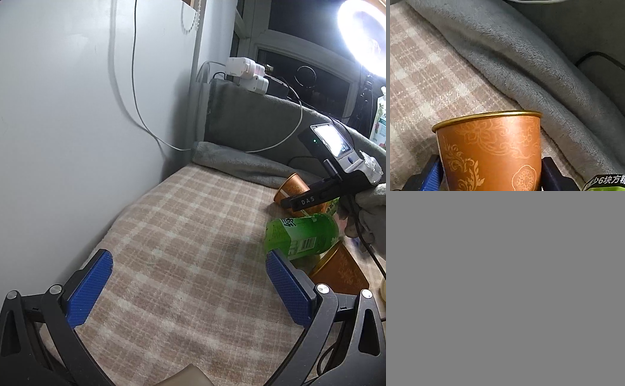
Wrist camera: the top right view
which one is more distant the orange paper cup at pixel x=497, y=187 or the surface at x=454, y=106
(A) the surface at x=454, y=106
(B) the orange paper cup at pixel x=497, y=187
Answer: A
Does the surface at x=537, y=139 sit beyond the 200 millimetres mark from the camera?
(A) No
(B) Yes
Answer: A
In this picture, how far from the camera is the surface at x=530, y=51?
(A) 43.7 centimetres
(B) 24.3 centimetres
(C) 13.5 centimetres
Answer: C
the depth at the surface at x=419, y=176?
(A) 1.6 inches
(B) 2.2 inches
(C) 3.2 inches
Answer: C
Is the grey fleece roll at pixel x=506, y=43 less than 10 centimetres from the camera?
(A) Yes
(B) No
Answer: B
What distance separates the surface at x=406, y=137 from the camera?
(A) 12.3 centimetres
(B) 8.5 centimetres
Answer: A
